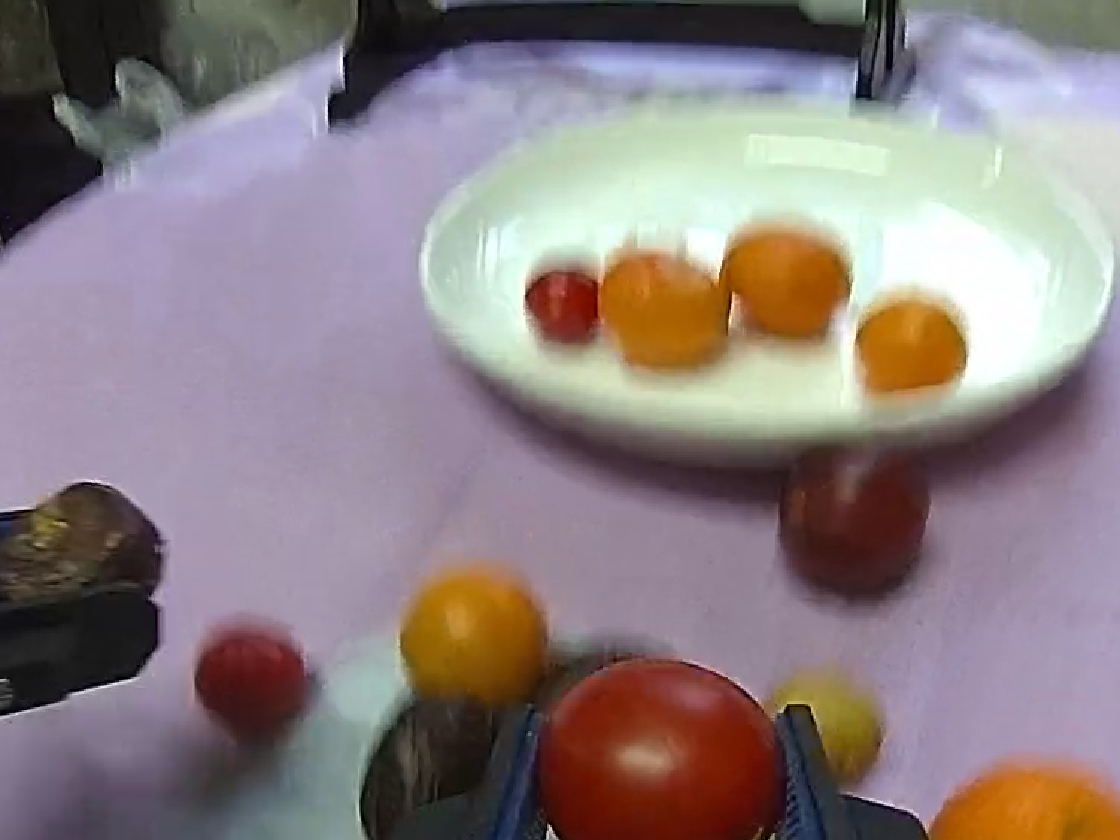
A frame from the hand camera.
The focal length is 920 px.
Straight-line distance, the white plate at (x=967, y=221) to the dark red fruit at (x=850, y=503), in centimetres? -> 20.4 centimetres.
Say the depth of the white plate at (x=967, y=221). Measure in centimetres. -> 36.7 centimetres.
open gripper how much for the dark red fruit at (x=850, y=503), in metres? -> 0.037 metres.
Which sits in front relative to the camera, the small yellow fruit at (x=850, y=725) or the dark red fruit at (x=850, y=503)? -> The small yellow fruit.
